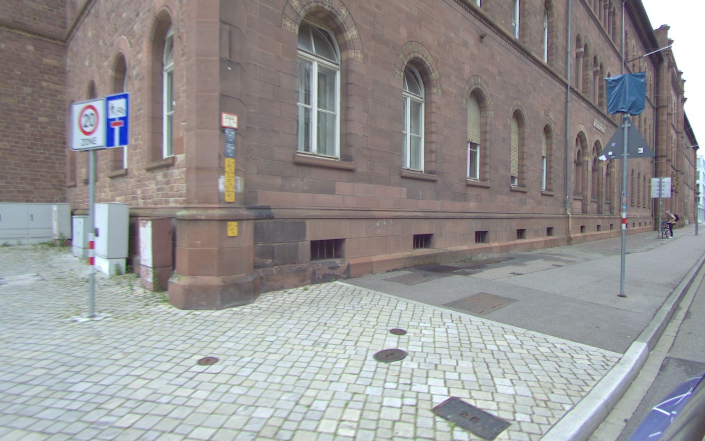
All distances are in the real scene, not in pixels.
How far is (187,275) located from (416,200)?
228 inches

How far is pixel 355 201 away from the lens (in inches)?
312

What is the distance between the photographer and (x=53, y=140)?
13765 mm

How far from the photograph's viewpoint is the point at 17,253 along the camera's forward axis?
1080 cm

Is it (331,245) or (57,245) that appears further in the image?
(57,245)

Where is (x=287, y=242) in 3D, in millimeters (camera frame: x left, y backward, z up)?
(1106, -6607, -370)

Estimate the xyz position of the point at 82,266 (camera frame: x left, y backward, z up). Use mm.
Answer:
(5901, -8493, -969)

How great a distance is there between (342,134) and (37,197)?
12.1m

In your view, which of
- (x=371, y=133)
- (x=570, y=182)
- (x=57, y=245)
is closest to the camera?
(x=371, y=133)

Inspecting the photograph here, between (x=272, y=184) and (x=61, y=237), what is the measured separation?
9842mm

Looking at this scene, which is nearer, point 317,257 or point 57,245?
point 317,257

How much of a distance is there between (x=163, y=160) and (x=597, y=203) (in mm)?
24114

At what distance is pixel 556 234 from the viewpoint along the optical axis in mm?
16755

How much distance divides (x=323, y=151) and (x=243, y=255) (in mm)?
3566

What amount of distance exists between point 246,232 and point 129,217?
4365 millimetres

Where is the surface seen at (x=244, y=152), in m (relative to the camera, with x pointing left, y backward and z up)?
(1.70, -6.10, 1.03)

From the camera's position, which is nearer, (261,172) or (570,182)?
(261,172)

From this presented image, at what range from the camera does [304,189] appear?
23.1 feet

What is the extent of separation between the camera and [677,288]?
7790mm

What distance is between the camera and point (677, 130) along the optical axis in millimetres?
47920

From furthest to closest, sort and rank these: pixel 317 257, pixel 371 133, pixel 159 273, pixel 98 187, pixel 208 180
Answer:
pixel 98 187 > pixel 371 133 > pixel 317 257 > pixel 159 273 > pixel 208 180

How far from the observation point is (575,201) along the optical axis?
1990 cm

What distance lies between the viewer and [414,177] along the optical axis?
9.41 metres
